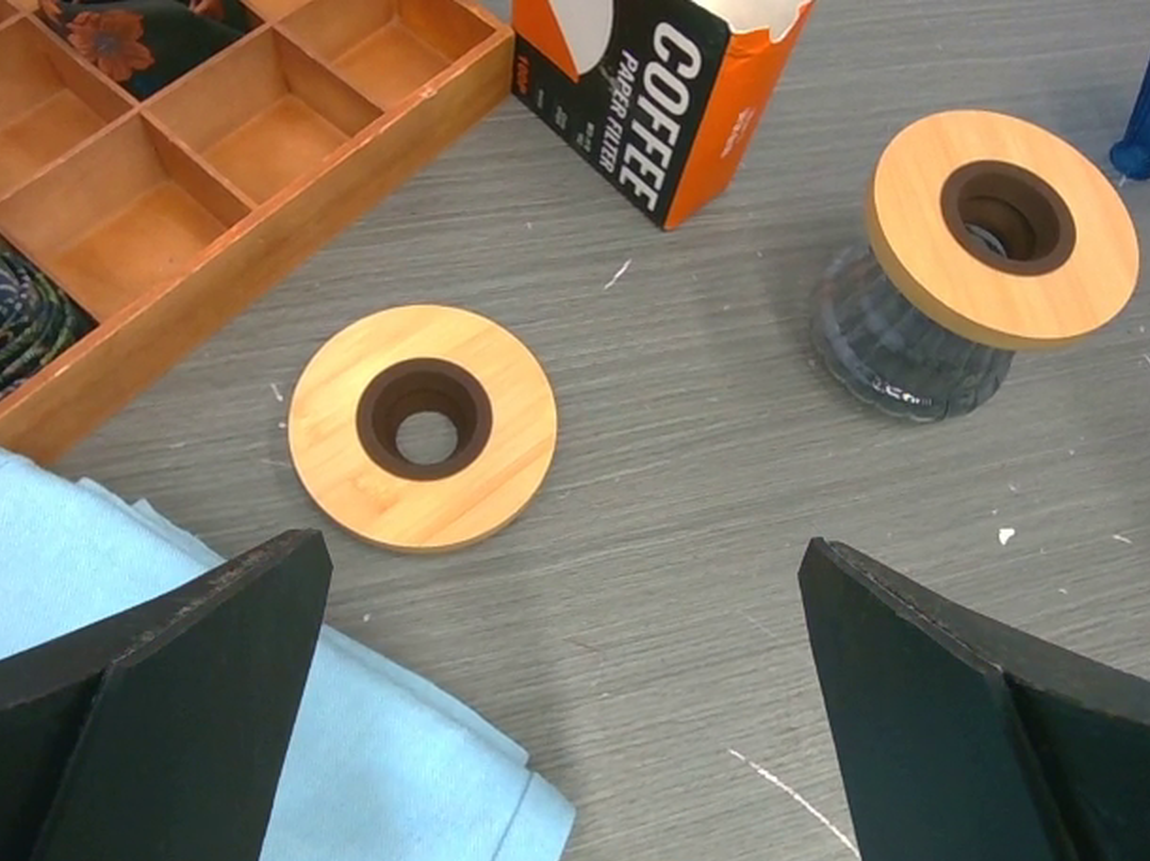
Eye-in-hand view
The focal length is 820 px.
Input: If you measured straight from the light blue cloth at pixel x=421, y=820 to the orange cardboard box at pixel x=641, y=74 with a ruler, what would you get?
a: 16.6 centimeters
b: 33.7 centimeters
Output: b
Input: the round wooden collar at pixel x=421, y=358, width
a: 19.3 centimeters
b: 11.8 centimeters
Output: b
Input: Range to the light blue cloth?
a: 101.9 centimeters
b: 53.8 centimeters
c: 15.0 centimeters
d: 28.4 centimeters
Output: d
